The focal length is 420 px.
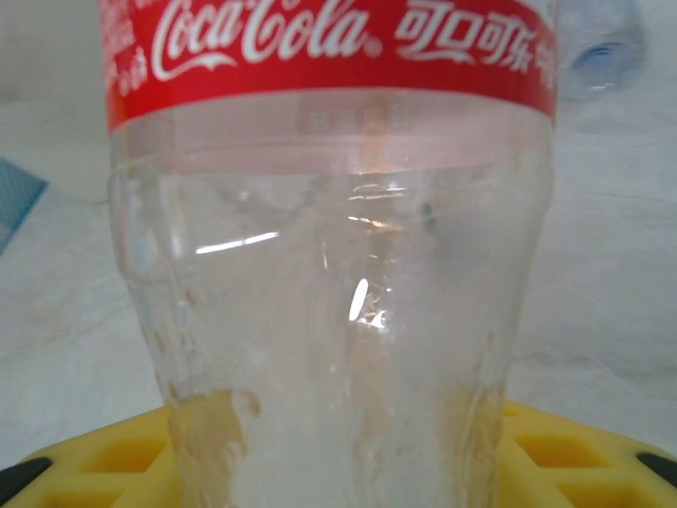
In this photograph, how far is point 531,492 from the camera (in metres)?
0.054

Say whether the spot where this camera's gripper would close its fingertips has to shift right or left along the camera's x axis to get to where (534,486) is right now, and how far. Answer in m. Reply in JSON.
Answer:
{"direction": "right", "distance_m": 0.025}

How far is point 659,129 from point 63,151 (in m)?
0.502

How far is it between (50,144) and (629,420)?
50.8 centimetres

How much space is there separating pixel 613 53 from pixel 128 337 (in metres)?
0.415

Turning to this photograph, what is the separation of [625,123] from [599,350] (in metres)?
0.146

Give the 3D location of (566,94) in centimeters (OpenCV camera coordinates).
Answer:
(15.5, -10.7, 27.5)

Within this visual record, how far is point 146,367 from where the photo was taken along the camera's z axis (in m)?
0.338

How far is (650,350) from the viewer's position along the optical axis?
0.640ft

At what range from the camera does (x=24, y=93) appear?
1.192ft

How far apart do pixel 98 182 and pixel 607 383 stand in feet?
1.642

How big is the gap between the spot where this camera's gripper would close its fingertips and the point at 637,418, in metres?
0.168

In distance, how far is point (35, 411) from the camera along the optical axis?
1.233 feet

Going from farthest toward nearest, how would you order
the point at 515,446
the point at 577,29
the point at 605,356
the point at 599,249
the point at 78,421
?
the point at 78,421 > the point at 577,29 > the point at 599,249 > the point at 605,356 > the point at 515,446

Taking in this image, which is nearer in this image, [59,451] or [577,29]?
[59,451]

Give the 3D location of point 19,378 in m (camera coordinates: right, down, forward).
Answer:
(-0.314, 0.123, 0.411)

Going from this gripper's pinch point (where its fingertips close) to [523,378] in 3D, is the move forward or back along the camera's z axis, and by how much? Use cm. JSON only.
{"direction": "forward", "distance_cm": 12.0}

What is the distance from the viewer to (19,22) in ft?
1.095

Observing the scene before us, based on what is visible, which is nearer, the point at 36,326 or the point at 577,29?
the point at 577,29

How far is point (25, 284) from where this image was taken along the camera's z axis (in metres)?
0.497

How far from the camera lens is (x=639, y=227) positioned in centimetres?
22.3

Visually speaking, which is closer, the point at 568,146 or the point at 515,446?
the point at 515,446

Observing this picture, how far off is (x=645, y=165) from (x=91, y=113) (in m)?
0.458

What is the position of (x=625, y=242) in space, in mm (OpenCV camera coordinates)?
(157, -7, 222)

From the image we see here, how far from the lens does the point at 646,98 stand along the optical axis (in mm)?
255

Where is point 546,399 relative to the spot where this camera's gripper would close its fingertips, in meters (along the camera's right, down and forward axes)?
(0.104, 0.036, 0.112)

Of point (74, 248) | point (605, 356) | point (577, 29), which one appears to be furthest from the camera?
point (74, 248)
